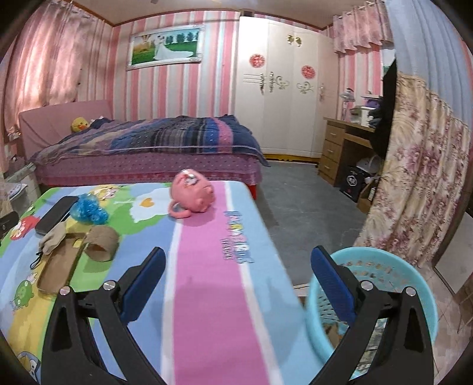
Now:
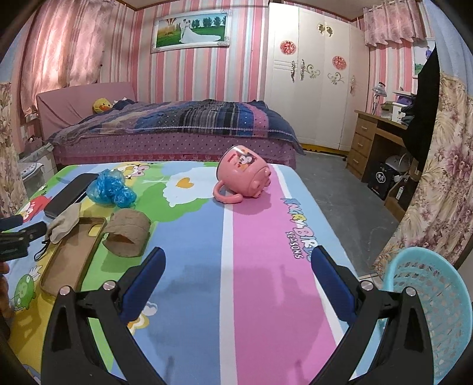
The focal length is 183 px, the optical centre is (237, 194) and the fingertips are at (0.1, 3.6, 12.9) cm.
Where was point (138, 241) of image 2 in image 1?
[109, 249]
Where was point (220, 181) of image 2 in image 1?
[173, 200]
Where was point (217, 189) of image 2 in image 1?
[170, 207]
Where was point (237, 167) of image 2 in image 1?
[184, 188]
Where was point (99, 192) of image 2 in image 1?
[80, 213]
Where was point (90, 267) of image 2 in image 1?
[75, 271]
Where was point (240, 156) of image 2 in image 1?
[186, 178]
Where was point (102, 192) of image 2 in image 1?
[82, 212]
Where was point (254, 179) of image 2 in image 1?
[198, 197]
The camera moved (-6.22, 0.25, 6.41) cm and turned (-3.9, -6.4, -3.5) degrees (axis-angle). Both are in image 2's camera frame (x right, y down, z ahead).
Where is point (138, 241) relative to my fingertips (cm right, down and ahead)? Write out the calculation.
In image 1: (109, 249)
Lens distortion: too large to triangulate
Depth ≈ 18.5 cm
Right of the camera ≈ -11.5 cm
Down from the camera ≈ 5.5 cm
Offset = (right, down, depth) - fingertips = (-11.5, 5.5, 18.5) - (0.1, 3.6, 12.9) = (-11.6, 1.9, 5.6) cm
Between the fingers? no
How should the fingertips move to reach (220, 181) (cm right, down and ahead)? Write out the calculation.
In image 1: (173, 200)
Lens distortion: too large to triangulate
Depth ≈ 31.0 cm
Right of the camera = (x - centre x) · depth / focal length = (220 - 237) · 31.0 / 183 = -2.9 cm
Down from the camera = (y - centre y) · depth / focal length = (181 - 194) · 31.0 / 183 = -2.2 cm
Offset = (right, down, depth) - fingertips = (-2.9, -2.2, 31.0) - (0.1, 3.6, 12.9) = (-3.0, -5.8, 18.1) cm
Between the fingers? no
